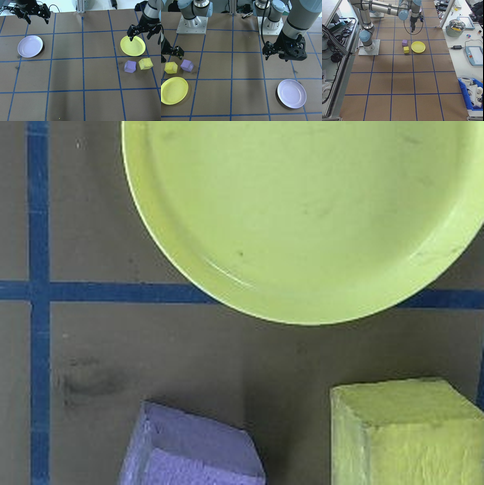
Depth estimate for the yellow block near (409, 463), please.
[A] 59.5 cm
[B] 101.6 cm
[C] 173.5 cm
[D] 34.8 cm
D
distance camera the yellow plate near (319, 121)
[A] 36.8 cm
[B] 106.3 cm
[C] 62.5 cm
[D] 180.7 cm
A
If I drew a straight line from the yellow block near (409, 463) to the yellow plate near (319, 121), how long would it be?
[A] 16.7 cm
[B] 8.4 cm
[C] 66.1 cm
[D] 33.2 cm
A
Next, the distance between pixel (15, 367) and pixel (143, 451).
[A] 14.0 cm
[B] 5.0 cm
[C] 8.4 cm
C
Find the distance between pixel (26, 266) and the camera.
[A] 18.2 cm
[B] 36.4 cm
B
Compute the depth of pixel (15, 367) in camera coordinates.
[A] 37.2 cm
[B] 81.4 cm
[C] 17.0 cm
A
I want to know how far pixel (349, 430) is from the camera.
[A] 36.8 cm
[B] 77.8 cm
A
